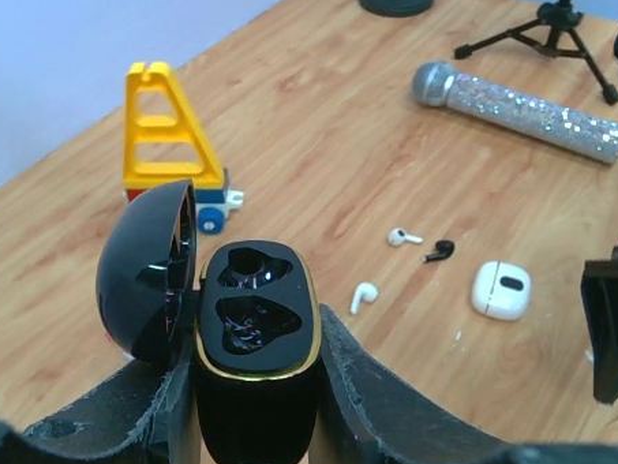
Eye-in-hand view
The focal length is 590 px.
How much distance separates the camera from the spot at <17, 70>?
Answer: About 59.5 centimetres from the camera.
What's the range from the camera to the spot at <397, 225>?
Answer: Roughly 58.0 centimetres.
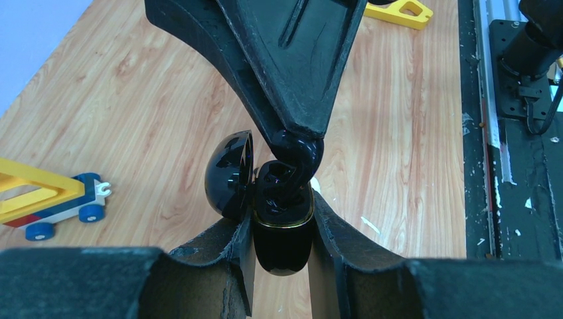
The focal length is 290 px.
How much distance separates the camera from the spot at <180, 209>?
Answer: About 37.4 centimetres from the camera.
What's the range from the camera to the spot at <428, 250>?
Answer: Roughly 33.6 centimetres.
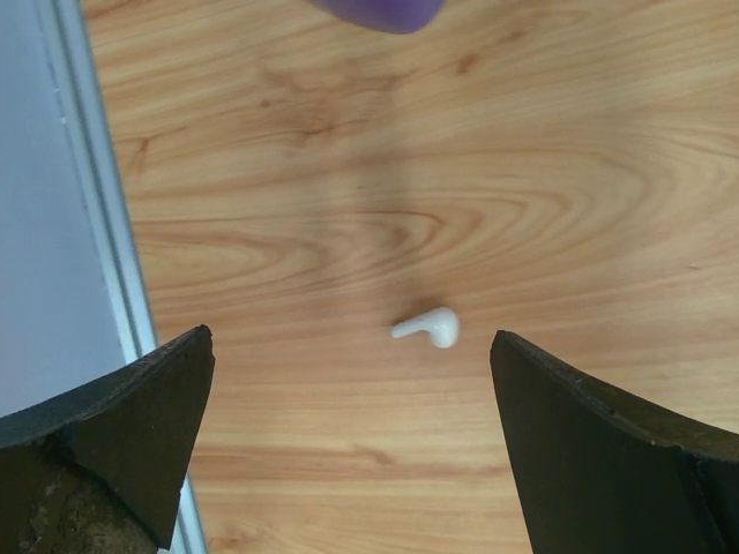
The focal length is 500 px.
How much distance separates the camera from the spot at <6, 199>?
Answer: About 24.9 centimetres from the camera.
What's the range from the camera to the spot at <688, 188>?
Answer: Roughly 20.3 centimetres.
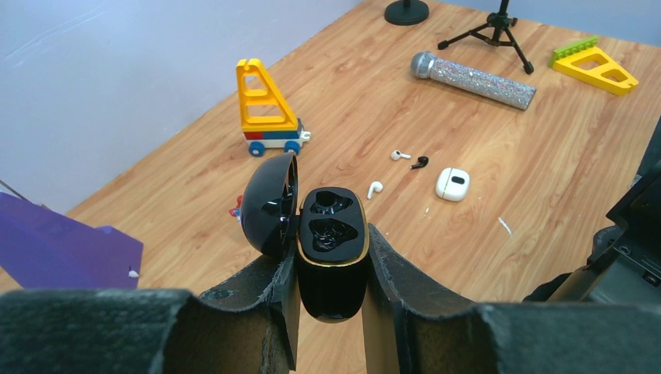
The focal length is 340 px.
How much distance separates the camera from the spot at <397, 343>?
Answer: About 6.2 centimetres from the camera.
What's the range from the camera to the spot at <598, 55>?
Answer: Roughly 63.7 centimetres.
